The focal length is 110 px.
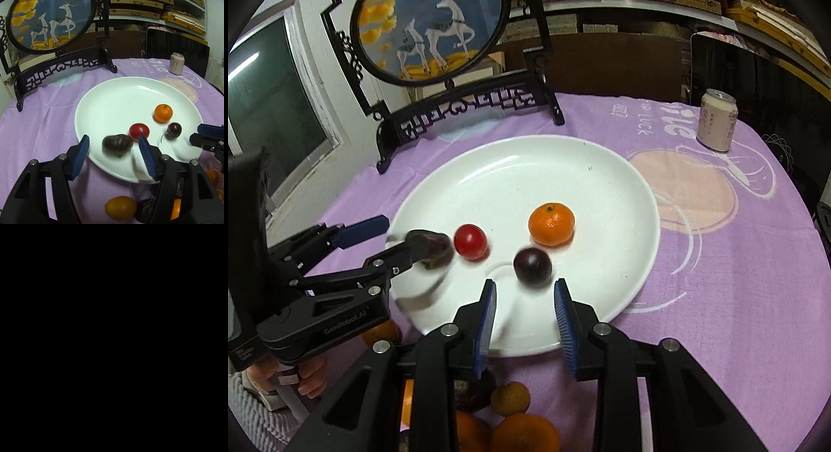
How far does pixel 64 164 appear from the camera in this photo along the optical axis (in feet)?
0.225

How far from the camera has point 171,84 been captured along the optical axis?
12.40 inches

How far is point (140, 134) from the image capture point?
15.5 cm

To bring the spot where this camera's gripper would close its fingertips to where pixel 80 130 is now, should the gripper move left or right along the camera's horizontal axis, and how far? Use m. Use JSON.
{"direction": "left", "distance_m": 0.050}

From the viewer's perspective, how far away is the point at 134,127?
16.4 centimetres

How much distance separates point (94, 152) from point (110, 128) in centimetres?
6.4

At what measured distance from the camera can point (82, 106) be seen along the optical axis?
20.0cm

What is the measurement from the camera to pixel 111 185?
0.415 ft

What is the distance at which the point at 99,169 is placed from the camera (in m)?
0.144

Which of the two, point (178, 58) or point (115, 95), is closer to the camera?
point (115, 95)

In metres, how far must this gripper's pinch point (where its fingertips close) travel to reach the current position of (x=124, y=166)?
0.049

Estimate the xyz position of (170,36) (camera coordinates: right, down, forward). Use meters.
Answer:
(0.587, -0.751, 0.739)

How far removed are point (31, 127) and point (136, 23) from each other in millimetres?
1229

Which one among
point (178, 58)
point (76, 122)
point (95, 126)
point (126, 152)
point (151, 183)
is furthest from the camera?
point (178, 58)

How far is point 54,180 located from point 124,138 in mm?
104

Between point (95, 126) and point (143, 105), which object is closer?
point (95, 126)

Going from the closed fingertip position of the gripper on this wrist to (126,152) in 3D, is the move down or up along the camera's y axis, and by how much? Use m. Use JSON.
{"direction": "down", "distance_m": 0.026}

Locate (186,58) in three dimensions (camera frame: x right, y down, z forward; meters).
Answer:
(0.875, -0.623, 0.886)

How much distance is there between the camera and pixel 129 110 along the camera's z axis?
0.745 feet

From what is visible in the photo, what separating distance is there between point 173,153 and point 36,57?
1.312 metres

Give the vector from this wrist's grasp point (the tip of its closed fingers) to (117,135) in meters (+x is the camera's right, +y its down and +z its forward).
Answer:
(0.005, 0.001, 0.012)

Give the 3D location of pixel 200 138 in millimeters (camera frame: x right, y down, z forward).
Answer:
(111, 34, 95)

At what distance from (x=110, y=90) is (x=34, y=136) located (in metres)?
0.213

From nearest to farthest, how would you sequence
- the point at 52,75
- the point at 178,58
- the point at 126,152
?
1. the point at 126,152
2. the point at 178,58
3. the point at 52,75

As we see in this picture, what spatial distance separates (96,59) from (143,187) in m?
0.433

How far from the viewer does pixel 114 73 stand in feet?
1.259
